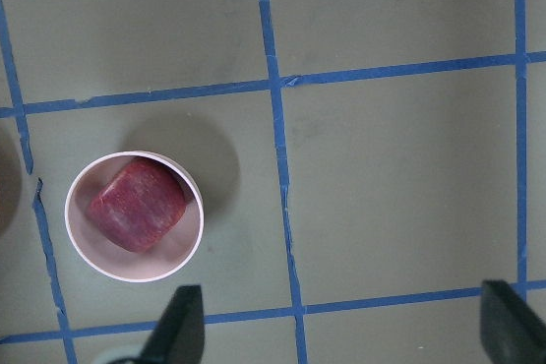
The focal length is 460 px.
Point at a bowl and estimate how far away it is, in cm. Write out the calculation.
Pixel: (149, 266)
Edges: (65, 216), (203, 216)
Size in pixels = 203 - 65 = 138 px
Real size ≈ 11.8 cm
Distance from the camera = focal length * real size / size in pixels = 460 * 11.8 / 138 = 39.3 cm
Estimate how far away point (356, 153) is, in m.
0.441
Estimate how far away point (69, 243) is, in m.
0.451
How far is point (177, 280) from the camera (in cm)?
46.2
